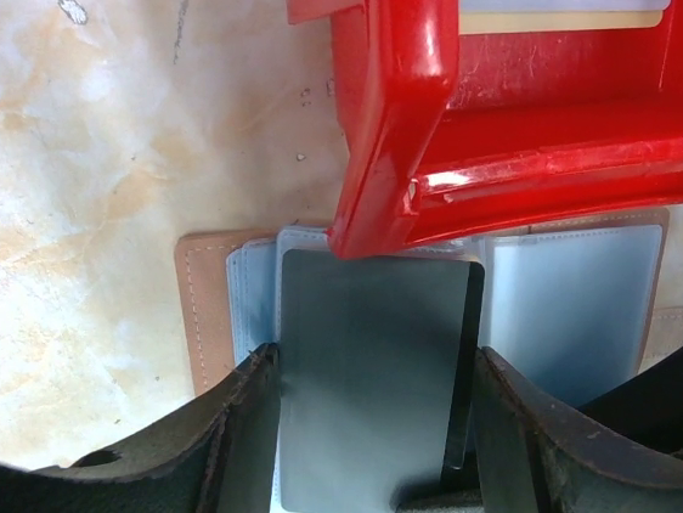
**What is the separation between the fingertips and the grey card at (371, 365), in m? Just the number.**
0.004

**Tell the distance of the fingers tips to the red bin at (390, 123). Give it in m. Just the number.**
0.093

